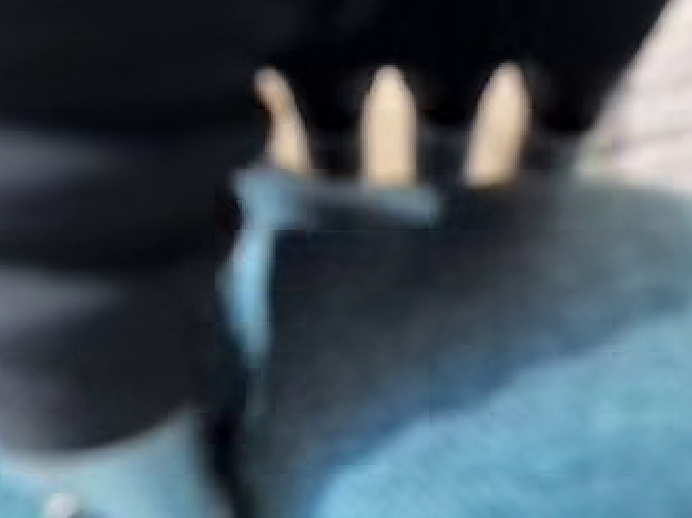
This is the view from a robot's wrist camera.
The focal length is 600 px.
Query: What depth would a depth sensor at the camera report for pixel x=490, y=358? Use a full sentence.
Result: Pixel x=490, y=358 has a depth from the camera of 0.091 m.
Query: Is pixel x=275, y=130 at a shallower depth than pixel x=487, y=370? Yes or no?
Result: yes
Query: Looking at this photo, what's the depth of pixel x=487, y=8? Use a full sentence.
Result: By my estimate, pixel x=487, y=8 is 0.085 m from the camera.
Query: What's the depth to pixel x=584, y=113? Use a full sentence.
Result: Pixel x=584, y=113 appears at a camera distance of 0.101 m.
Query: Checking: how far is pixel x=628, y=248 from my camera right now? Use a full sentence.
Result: Pixel x=628, y=248 appears at a camera distance of 0.098 m.
